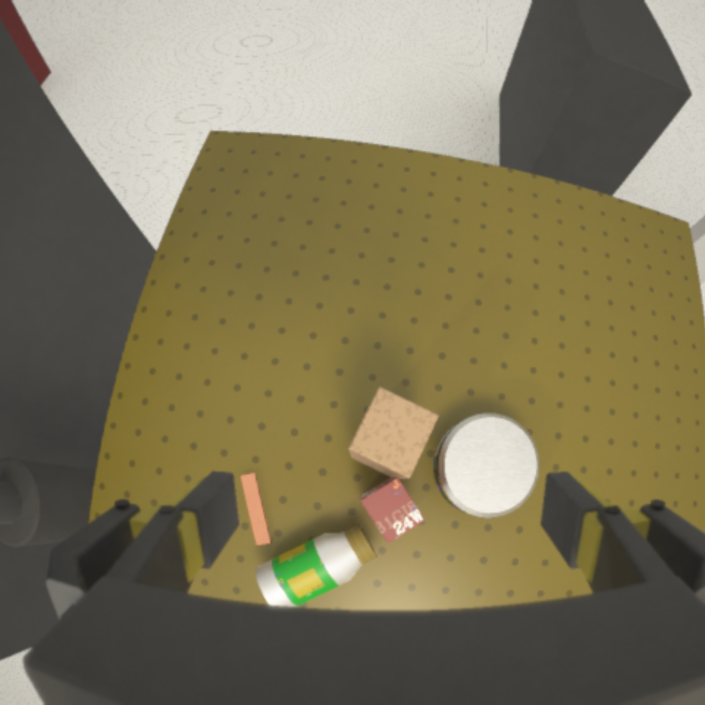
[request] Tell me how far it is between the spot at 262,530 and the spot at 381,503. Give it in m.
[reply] roughly 0.126 m
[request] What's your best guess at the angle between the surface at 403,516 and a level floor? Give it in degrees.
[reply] roughly 0 deg
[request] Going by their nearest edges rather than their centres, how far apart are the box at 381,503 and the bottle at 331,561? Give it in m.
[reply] roughly 0.013 m
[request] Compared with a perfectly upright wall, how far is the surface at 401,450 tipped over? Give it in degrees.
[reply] roughly 90 deg
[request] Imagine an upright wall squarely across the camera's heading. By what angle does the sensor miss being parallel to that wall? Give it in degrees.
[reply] roughly 73 deg
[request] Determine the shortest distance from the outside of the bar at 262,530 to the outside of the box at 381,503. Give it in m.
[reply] roughly 0.082 m
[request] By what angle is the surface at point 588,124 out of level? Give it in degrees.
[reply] roughly 90 deg
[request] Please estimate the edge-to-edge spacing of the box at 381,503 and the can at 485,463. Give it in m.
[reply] roughly 0.029 m
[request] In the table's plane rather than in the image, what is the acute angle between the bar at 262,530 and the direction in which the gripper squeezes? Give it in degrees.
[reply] roughly 76 deg
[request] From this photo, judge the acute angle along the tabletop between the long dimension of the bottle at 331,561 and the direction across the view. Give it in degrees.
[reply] roughly 28 deg
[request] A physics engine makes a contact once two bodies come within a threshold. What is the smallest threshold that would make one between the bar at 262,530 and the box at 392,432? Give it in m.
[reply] roughly 0.083 m
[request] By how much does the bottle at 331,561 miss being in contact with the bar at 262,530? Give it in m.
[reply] roughly 0.016 m
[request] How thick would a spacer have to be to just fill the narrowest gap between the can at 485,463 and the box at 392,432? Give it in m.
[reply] roughly 0.020 m
